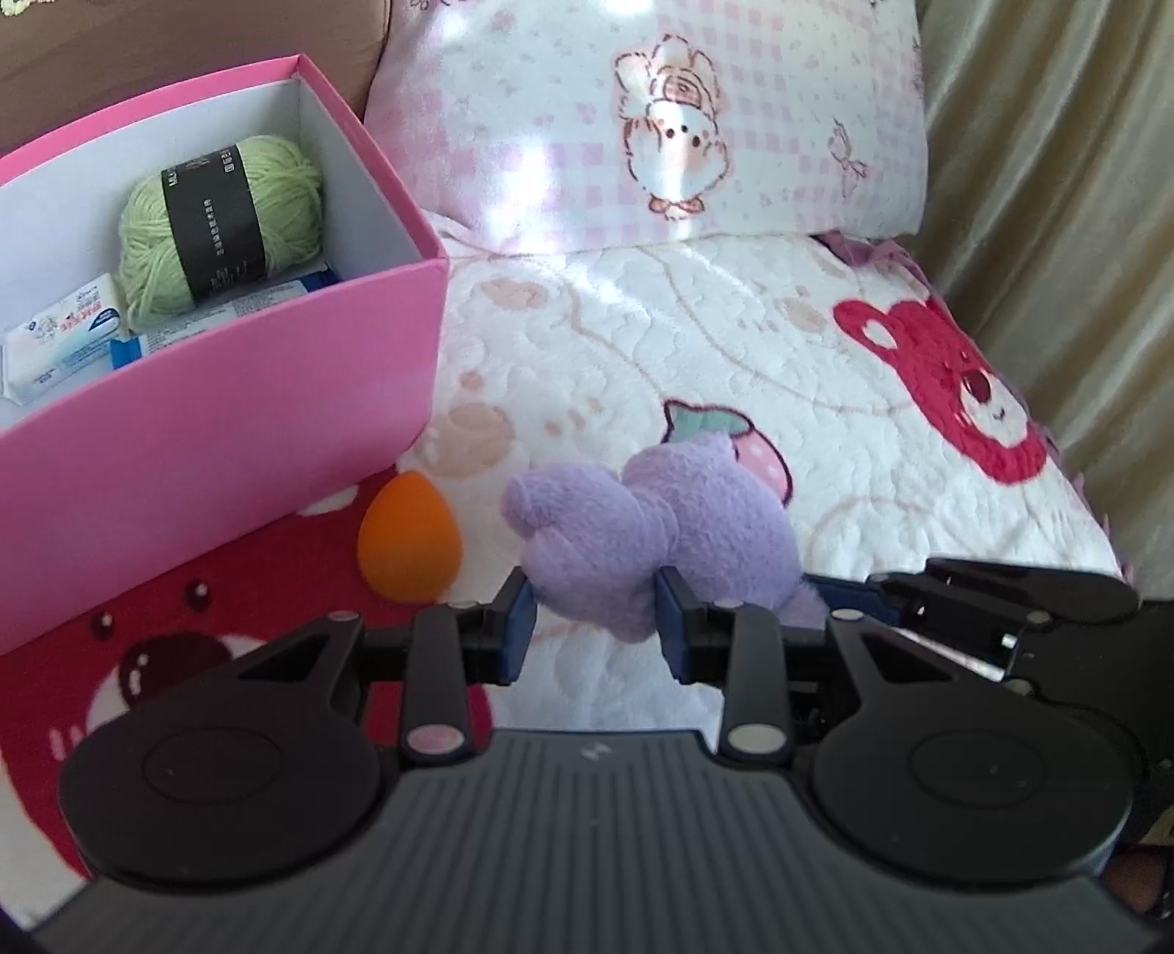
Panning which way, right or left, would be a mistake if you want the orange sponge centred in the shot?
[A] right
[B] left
A

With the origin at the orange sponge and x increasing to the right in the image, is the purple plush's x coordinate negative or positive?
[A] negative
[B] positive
B

